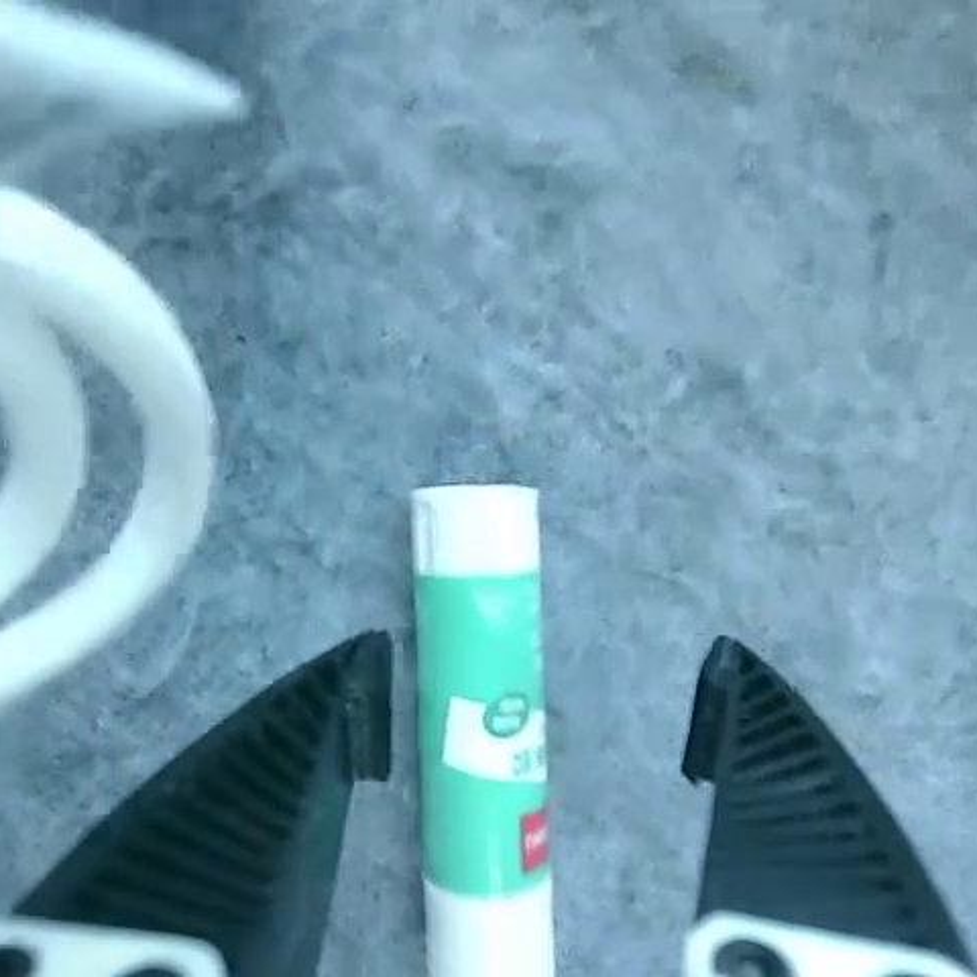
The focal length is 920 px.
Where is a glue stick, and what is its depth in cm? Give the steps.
Pixel: (487, 880)
Opposite edges: (420, 733), (545, 729)
Span in the image = √((545 - 420)² + (733 - 729)²) = 125 px
True span ≈ 1.9 cm
Distance from the camera = focal length × true span / span in the image = 920 × 1.9 / 125 = 14.0 cm
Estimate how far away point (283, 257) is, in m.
0.153
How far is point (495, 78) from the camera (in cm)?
15.6
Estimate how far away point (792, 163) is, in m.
0.159
